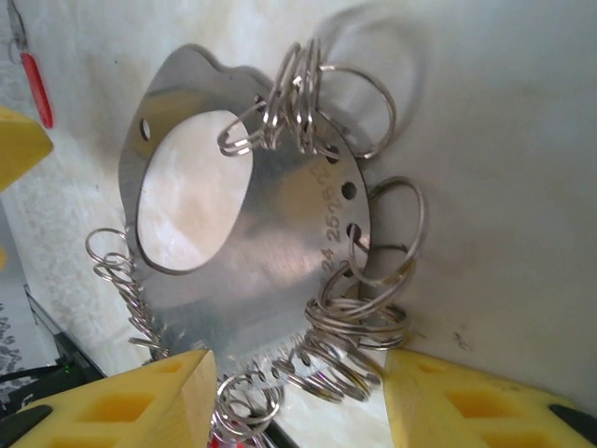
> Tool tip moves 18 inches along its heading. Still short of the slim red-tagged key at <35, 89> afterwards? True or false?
false
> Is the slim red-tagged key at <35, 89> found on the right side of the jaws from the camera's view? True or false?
false
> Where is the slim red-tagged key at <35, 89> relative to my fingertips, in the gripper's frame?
left by 6.9 inches, up by 2.0 inches, forward by 7.5 inches
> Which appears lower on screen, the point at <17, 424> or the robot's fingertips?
the point at <17, 424>
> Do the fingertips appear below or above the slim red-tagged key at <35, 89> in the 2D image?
below
